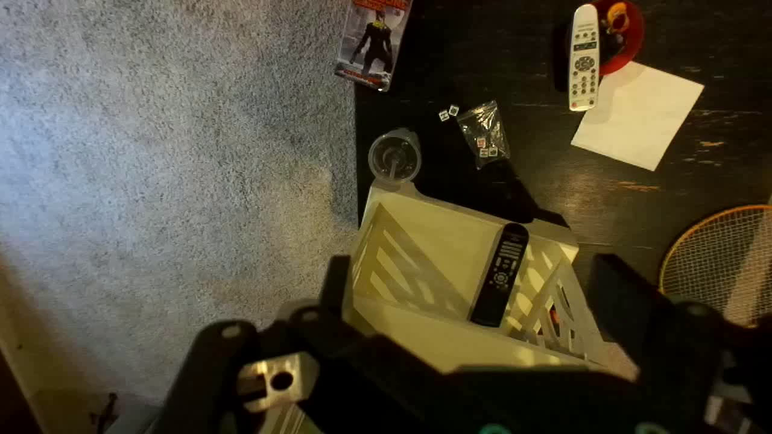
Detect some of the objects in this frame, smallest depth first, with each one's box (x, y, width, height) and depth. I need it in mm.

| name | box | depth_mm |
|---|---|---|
| red bowl | [592, 0, 52, 75] | 724 |
| white remote control | [568, 4, 32, 107] | 726 |
| clear plastic cup | [369, 128, 53, 56] | 775 |
| white paper sheet | [571, 62, 133, 109] | 802 |
| small clear plastic bag | [456, 101, 54, 68] | 864 |
| black remote control | [470, 223, 59, 104] | 904 |
| white plastic basket | [347, 183, 257, 188] | 916 |

